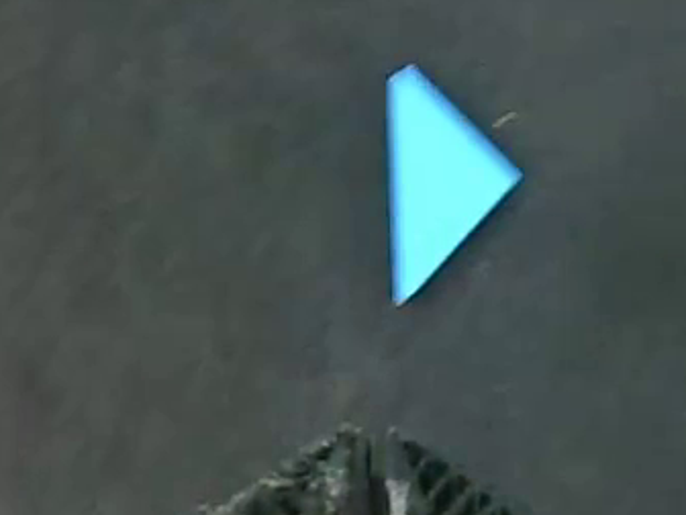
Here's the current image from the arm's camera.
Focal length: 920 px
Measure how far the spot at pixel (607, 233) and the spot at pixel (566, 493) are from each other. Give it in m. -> Close to 0.064 meters.
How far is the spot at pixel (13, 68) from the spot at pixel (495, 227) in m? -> About 0.107 meters.
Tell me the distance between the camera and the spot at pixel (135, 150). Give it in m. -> About 0.206 meters.
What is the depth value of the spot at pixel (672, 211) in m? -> That's 0.213 meters.
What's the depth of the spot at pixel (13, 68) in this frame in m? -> 0.203 meters, roughly.
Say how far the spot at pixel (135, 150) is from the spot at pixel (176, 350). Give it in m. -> Looks like 0.045 meters.
